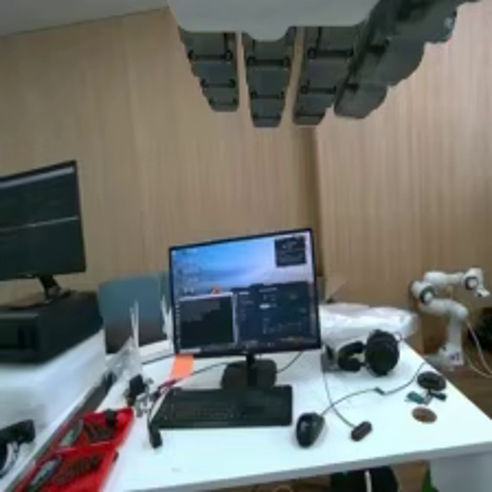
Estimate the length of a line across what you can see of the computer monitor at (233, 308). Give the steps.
Actual span ≈ 52.6 cm
Opposite edges: (174, 312), (317, 303)
Apparent span = √((317 - 174)² + (312 - 303)²) = 143 px
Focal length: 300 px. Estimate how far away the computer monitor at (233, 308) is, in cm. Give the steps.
Depth = focal length × actual span / apparent span = 300 × 52.6 / 143 = 110.3 cm
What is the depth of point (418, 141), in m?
2.586
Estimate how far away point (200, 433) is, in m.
0.883
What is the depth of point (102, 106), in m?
2.778
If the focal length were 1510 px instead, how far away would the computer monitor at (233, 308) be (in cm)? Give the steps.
Depth = focal length × actual span / apparent span = 1510 × 52.6 / 143 = 555.4 cm
